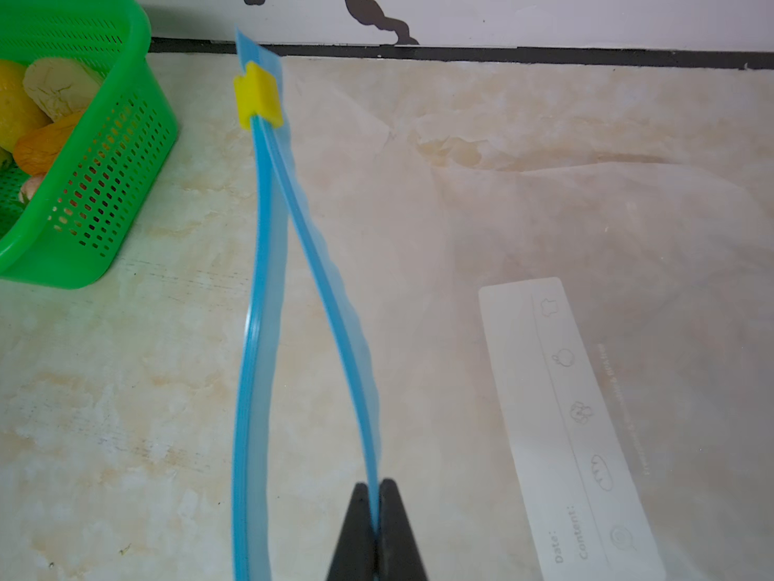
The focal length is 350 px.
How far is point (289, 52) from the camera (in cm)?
40.6
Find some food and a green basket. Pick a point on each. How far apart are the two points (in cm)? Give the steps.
Food: at (62, 84), depth ≈ 33.6 cm
Green basket: at (52, 243), depth ≈ 26.6 cm
Gap in the image plane ≈ 16.2 cm
Depth gap = 33.6 - 26.6 = 7.0 cm
Distance = sqrt(gap in the image plane^2 + depth gap^2) = sqrt(16.2^2 + 7.0^2) = 17.6 cm
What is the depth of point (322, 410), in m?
0.261
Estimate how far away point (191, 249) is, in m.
0.326
